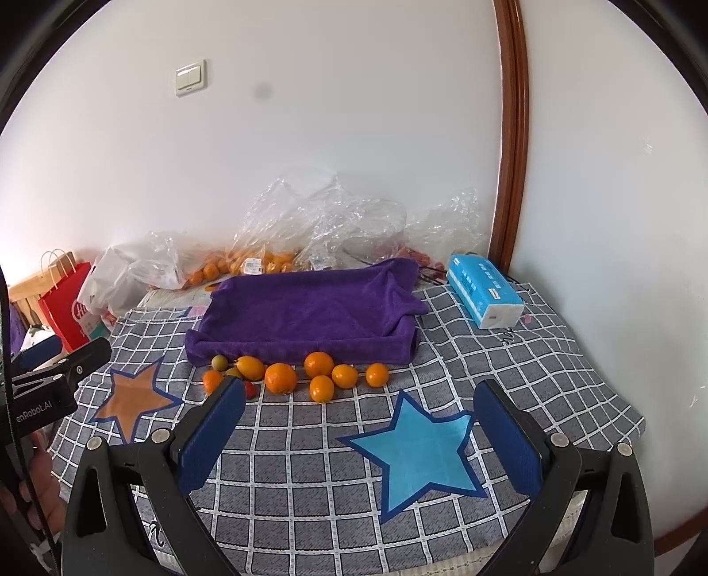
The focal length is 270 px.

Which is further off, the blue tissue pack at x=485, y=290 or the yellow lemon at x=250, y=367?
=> the blue tissue pack
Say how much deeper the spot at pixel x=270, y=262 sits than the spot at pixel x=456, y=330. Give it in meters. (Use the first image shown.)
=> approx. 0.159 meters
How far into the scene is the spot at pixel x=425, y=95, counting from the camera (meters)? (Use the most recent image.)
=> approx. 0.491 meters
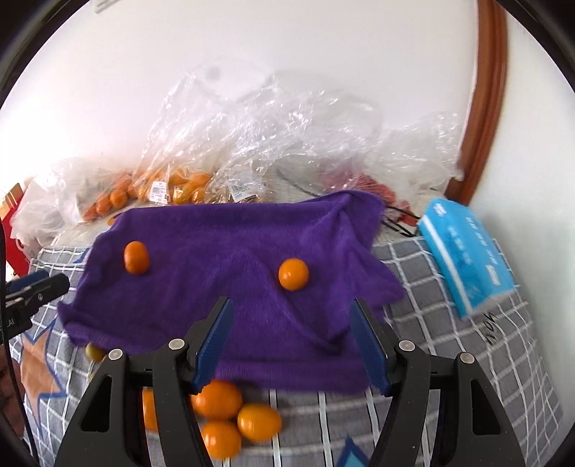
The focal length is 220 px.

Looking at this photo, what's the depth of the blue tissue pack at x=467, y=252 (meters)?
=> approx. 0.192 meters
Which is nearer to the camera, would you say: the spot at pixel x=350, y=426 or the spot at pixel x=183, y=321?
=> the spot at pixel x=350, y=426
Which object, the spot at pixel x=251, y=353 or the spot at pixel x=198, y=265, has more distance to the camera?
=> the spot at pixel x=198, y=265
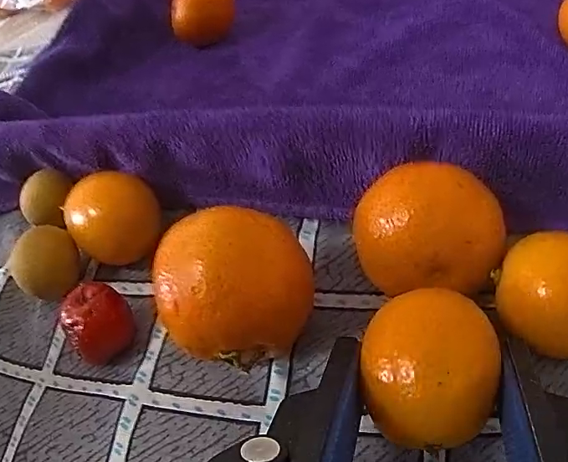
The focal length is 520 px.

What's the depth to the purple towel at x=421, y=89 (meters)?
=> approx. 0.197 meters
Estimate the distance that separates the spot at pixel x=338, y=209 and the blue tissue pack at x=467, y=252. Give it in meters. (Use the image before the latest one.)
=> approx. 0.170 meters
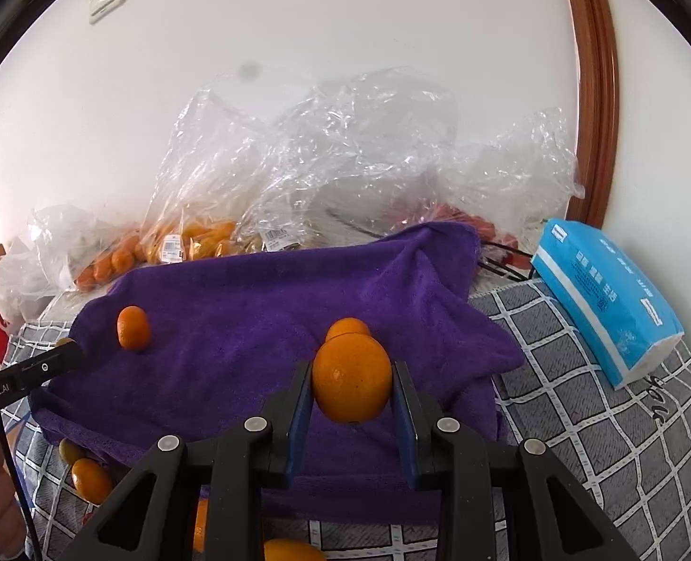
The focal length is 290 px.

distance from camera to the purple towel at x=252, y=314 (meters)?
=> approx. 0.245 meters
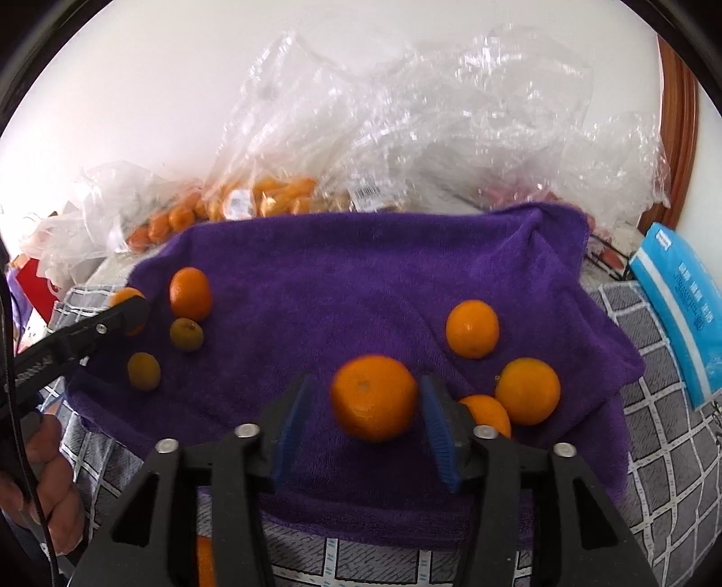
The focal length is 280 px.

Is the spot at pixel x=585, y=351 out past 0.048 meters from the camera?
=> yep
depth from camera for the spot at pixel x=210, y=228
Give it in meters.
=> approx. 0.231 meters
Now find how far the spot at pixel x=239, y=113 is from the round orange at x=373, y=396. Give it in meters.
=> approx. 0.321 meters
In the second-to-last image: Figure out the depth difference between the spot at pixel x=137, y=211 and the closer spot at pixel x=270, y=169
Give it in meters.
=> approx. 0.093 meters
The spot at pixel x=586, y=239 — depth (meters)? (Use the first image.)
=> approx. 0.391 meters
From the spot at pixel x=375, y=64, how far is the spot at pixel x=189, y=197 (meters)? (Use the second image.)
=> approx. 0.400 meters
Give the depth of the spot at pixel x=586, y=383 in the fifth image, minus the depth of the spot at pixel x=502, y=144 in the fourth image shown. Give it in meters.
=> -0.220 meters
